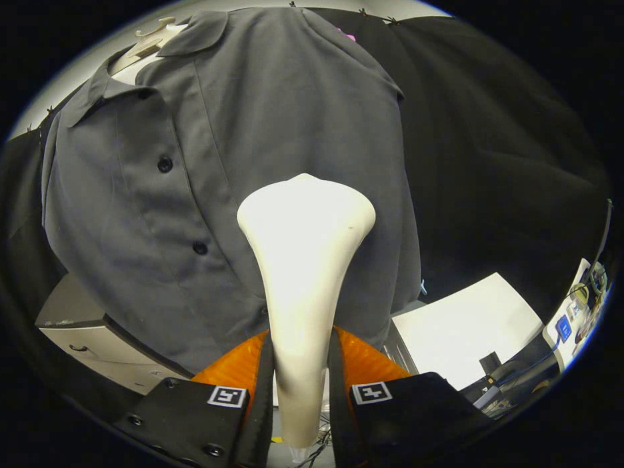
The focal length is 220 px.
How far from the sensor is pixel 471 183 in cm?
83.9

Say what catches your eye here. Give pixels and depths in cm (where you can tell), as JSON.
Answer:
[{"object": "shirt", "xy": [241, 160], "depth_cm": 17.2}, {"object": "steamer", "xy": [305, 261], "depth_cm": 12.6}, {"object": "white table", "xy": [468, 320], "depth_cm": 55.0}, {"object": "pale hanger", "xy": [151, 37]}]

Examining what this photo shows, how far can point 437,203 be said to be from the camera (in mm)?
950

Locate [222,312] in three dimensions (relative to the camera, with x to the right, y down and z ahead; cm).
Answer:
(-10.4, 10.4, 22.4)

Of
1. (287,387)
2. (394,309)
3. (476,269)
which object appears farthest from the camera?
(476,269)

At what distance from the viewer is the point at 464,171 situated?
824 mm

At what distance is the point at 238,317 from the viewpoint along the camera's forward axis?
0.751 ft

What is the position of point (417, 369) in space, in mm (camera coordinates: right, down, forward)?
(313, 440, 455)

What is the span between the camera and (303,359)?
0.11 m

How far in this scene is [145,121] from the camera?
0.13 m

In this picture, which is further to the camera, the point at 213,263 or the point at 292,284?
the point at 213,263

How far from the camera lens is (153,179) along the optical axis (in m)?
0.15

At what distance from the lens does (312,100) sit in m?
0.16

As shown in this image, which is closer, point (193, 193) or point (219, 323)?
point (193, 193)

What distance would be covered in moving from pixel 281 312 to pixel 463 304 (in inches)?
31.47

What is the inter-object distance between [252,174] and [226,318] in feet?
0.62

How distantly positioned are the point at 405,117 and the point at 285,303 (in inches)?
40.22

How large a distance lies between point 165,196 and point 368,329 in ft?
1.00
